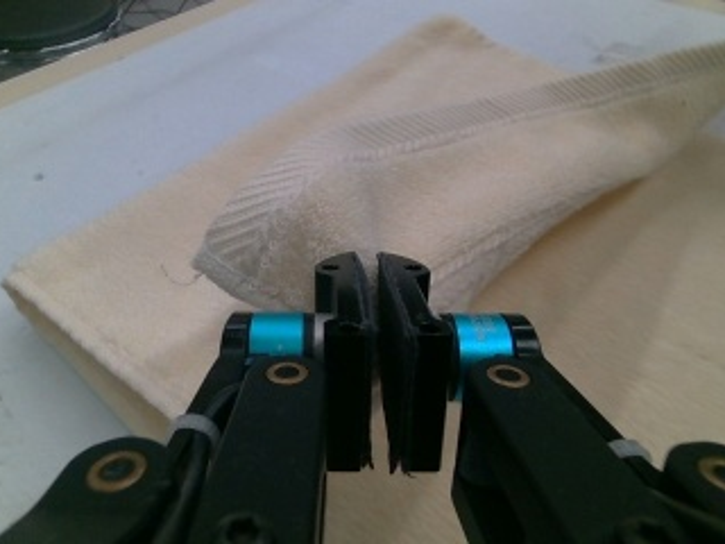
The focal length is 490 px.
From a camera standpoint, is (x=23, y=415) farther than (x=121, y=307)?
No

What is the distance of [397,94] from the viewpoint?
333 millimetres

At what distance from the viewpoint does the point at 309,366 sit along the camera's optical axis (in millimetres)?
73

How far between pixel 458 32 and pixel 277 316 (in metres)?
0.37

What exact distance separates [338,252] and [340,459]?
51mm

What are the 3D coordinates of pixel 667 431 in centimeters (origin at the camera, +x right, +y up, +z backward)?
(11.1, -5.9, -19.0)

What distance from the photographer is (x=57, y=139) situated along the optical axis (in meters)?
0.29

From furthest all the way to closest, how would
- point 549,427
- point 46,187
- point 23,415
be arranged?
point 46,187
point 23,415
point 549,427

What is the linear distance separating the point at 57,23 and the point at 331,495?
1.12 meters

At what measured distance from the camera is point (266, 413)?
6.2 cm

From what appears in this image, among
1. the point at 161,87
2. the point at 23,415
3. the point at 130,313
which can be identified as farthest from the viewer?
the point at 161,87

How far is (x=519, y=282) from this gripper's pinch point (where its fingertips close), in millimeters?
141

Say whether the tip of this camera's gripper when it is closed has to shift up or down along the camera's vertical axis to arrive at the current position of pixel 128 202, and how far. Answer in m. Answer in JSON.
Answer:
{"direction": "up", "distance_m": 0.044}

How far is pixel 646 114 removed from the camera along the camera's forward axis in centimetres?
25.4

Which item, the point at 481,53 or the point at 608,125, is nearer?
the point at 608,125

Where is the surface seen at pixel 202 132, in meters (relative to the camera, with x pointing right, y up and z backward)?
(-0.102, 0.088, -0.304)

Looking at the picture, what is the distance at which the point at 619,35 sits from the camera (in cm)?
42.5

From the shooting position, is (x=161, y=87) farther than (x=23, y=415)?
Yes

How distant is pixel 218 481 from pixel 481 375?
0.04 metres

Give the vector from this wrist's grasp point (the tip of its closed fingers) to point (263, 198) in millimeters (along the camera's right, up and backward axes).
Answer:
(-26, 28, -18)

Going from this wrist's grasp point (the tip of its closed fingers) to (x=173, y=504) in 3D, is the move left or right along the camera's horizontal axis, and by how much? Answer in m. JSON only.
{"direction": "left", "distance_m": 0.021}

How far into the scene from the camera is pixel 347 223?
0.13m

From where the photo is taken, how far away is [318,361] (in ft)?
0.24

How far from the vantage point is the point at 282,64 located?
36.7 cm

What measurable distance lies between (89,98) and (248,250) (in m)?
0.28

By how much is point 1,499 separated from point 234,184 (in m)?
0.17

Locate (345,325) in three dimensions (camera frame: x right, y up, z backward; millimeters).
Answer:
(-3, -9, -82)
